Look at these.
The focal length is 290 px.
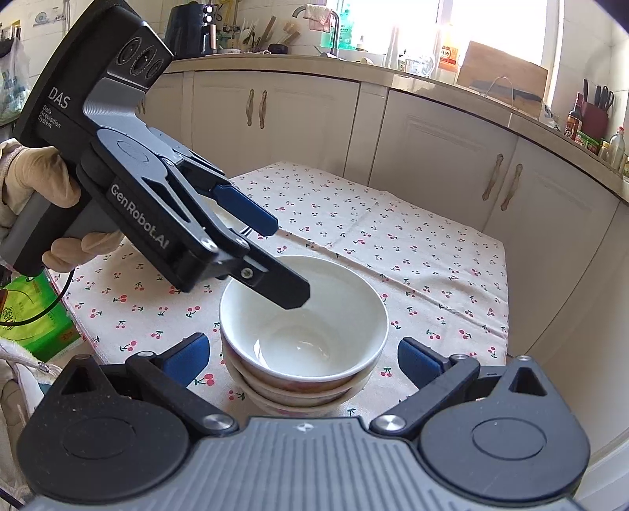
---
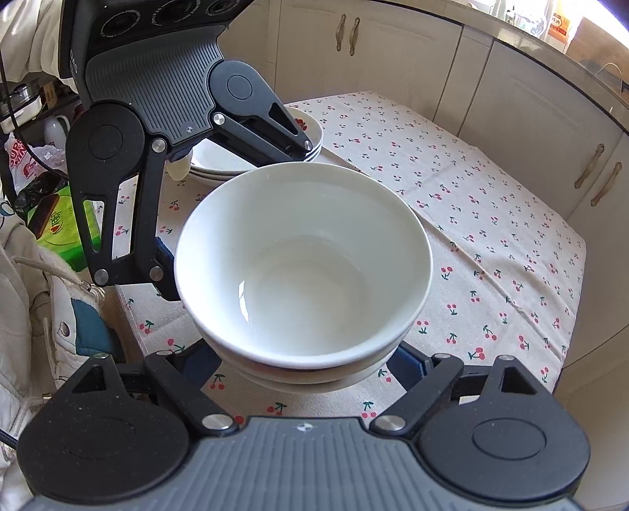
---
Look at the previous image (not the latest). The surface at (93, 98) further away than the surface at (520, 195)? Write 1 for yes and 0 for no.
0
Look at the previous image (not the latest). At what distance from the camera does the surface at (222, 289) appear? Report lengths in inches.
Depth: 12.7 in.
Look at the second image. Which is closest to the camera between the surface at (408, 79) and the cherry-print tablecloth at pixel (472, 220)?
The cherry-print tablecloth at pixel (472, 220), I think.
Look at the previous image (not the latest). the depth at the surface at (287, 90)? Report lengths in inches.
32.9 in or so.
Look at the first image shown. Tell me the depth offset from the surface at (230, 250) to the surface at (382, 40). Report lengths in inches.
34.7 in, approximately.
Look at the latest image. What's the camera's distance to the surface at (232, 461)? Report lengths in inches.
Its depth is about 1.7 in.
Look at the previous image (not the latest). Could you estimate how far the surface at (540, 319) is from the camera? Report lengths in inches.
Somewhere near 28.5 in.
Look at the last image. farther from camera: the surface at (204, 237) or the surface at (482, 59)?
Looks like the surface at (482, 59).
